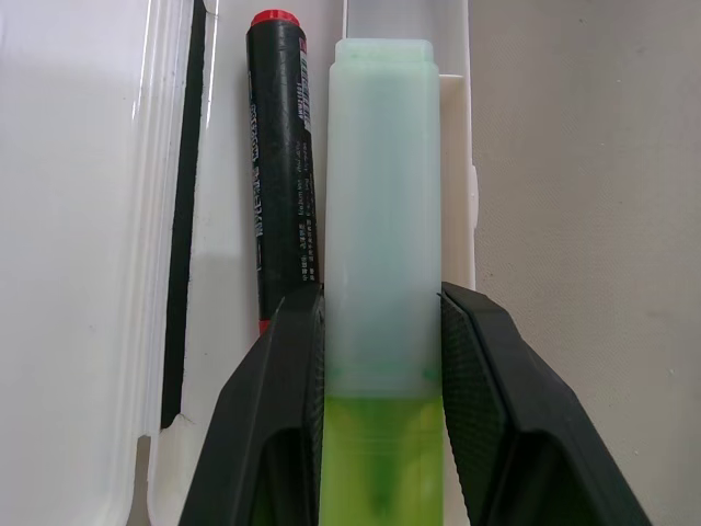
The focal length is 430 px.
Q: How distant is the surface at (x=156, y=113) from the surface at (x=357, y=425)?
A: 10.5 centimetres
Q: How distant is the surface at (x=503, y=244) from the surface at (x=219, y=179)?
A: 8.2 centimetres
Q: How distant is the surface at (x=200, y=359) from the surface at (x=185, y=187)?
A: 4.9 centimetres
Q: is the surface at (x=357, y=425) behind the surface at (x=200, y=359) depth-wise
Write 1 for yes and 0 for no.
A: 0
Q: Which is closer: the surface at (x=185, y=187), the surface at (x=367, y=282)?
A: the surface at (x=367, y=282)
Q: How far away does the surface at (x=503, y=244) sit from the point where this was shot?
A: 11.7 centimetres
